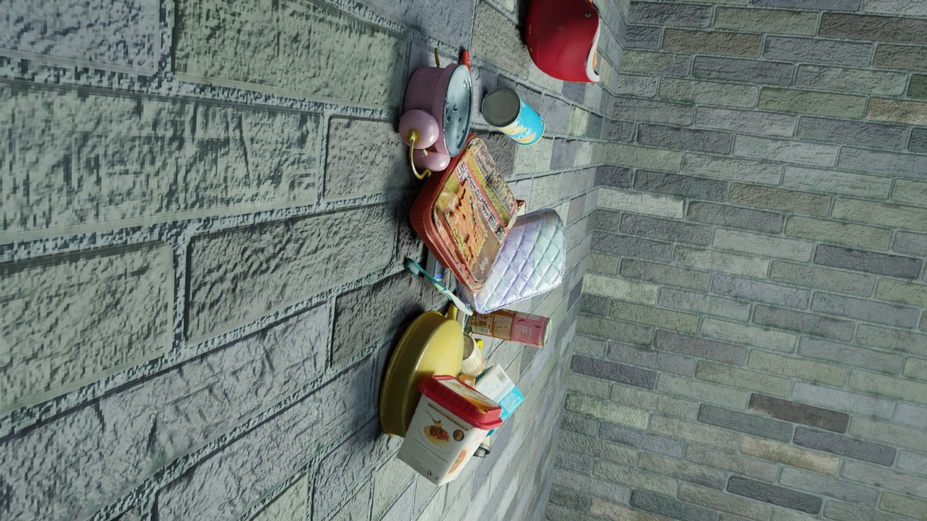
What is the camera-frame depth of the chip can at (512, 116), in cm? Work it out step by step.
Edge pixels: (484, 96), (542, 135)
True size across the line of sight ≈ 12.8 cm
Size in the image = sqrt((542 - 484)^2 + (135 - 96)^2) = 70 px
Focal length ≈ 660 px
Distance from the camera = focal length * true size / size in the image = 660 * 12.8 / 70 = 120.7 cm
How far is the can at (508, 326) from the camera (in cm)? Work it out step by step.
Edge pixels: (469, 317), (549, 334)
True size across the line of sight ≈ 15.2 cm
Size in the image = sqrt((549 - 469)^2 + (334 - 317)^2) = 82 px
Distance from the camera = focal length * true size / size in the image = 660 * 15.2 / 82 = 122.3 cm
